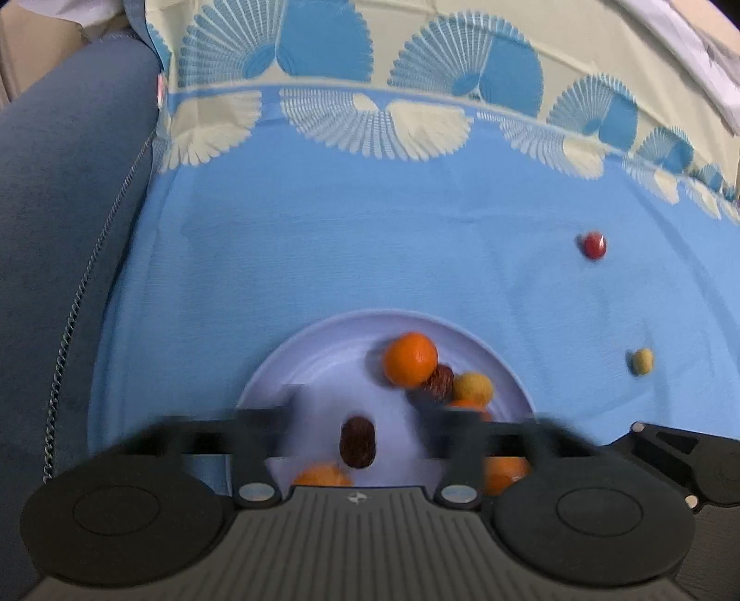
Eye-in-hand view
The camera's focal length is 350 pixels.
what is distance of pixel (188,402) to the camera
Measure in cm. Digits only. 20.1
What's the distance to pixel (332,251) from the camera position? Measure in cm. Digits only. 29.0
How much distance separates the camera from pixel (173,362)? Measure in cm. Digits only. 21.3
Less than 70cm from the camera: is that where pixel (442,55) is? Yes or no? Yes
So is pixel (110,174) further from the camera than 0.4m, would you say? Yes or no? No
